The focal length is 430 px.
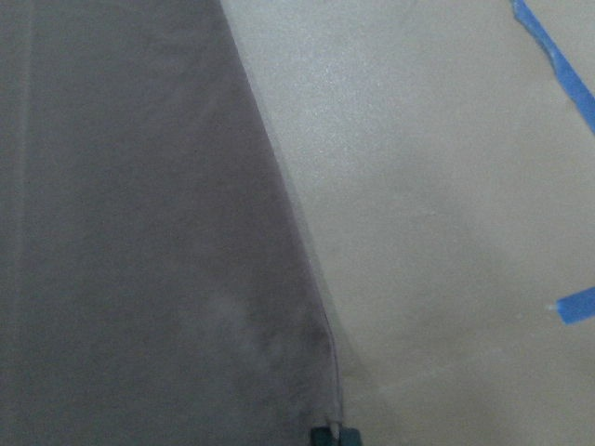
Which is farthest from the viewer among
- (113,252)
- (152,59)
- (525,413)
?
(152,59)

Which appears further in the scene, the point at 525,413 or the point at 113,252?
the point at 113,252

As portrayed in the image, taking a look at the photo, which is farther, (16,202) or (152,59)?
(152,59)

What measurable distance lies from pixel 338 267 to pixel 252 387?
0.060 meters

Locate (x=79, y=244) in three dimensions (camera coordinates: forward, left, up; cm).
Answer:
(20.3, 10.3, -1.1)

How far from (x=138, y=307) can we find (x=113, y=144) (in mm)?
87

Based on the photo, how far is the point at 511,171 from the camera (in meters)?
0.193

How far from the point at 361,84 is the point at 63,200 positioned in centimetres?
15.9

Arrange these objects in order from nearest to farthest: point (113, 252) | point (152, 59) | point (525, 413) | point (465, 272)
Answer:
point (525, 413)
point (465, 272)
point (113, 252)
point (152, 59)

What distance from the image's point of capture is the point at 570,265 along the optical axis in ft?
0.575

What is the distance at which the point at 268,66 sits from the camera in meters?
0.229

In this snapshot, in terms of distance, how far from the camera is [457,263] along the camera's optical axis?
0.180 metres

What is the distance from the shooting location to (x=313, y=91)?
220 millimetres

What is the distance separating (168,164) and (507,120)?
6.46 inches

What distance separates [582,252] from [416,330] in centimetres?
7.6

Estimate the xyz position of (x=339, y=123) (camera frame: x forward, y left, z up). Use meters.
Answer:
(0.212, -0.020, 0.049)

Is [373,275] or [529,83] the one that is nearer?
[373,275]

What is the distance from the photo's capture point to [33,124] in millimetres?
231

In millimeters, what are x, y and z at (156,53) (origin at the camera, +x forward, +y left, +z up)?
(240, 79, 94)

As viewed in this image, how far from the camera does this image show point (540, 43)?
0.708ft

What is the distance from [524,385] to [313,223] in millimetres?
104

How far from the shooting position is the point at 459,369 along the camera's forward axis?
166mm

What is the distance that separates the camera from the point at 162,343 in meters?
0.181
